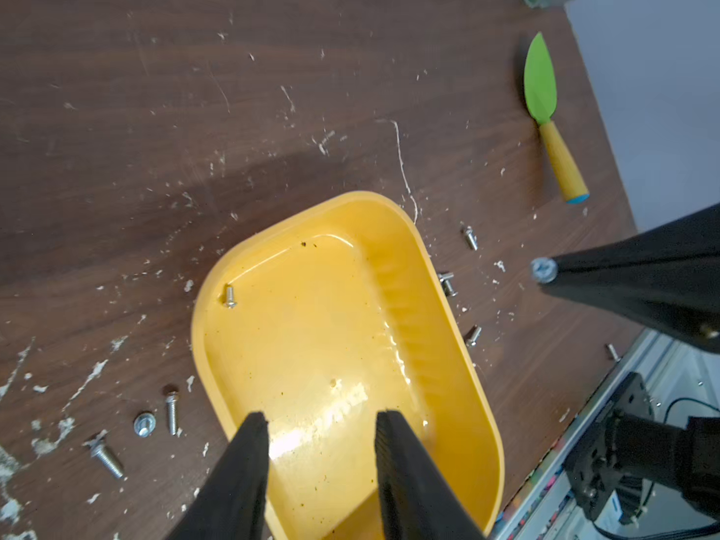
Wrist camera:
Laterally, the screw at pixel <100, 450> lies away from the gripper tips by 125 millimetres left.
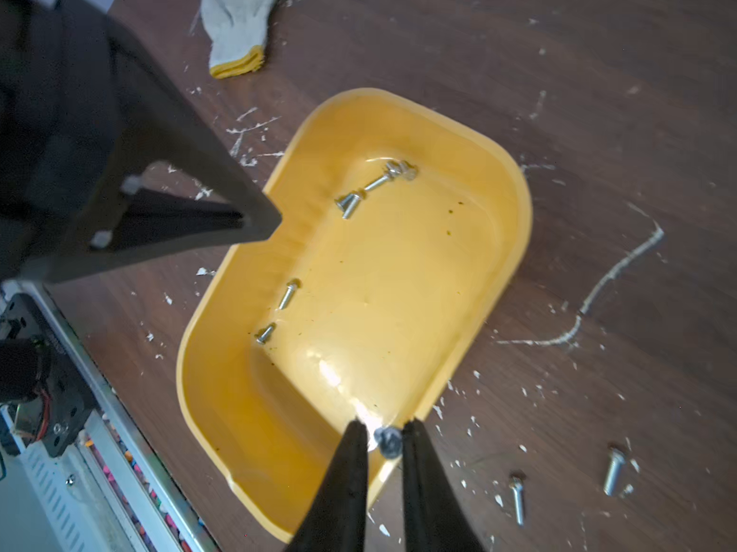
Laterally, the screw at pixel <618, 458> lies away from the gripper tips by 140 millimetres right.
